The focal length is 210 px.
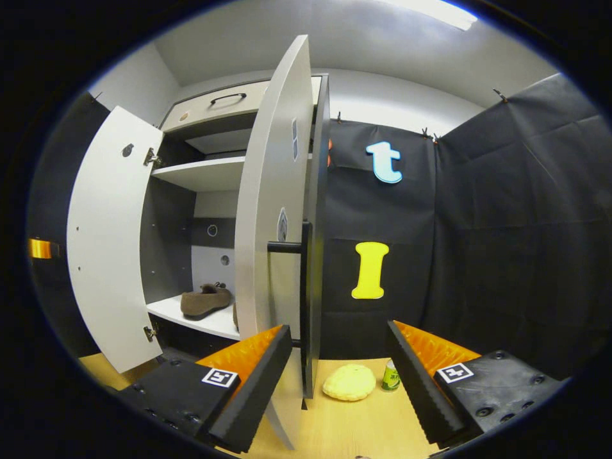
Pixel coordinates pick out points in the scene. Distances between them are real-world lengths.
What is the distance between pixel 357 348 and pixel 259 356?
1019 millimetres

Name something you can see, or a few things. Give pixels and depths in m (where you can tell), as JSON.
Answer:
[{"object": "small green can", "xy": [391, 375], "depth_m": 0.428}, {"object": "wooden floor", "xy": [338, 428]}]

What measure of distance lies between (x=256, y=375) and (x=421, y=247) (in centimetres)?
104.7

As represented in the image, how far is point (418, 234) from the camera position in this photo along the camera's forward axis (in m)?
0.934

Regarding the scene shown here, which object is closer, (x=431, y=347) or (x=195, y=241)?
(x=431, y=347)

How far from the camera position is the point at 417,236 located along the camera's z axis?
93.3 centimetres

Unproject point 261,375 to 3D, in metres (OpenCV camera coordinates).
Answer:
(-0.026, 0.081, 0.075)

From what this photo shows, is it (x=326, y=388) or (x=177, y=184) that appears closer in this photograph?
(x=326, y=388)

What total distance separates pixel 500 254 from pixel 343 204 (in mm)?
778

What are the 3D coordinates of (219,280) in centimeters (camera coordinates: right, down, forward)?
(-32.0, 20.5, 68.1)

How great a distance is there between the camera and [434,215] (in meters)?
0.945

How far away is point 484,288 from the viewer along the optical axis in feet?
1.847

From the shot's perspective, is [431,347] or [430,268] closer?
[431,347]

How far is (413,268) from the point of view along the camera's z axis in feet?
2.975

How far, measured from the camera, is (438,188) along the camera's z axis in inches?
38.38

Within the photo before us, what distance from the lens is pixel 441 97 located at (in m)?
1.216

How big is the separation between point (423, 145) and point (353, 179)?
58.1 centimetres

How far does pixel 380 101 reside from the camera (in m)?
1.160
